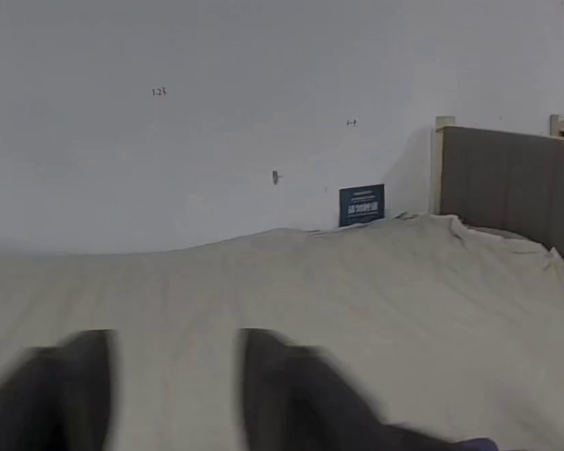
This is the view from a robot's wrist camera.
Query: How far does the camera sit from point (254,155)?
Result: Somewhere near 116.0 cm.
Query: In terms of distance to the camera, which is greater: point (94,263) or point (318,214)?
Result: Point (318,214) is farther.
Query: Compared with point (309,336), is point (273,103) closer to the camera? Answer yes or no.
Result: no
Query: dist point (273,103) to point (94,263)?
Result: They're about 70.9 cm apart.
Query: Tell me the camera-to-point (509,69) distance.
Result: About 140.3 cm from the camera.
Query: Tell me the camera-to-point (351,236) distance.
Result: Close to 115.7 cm.
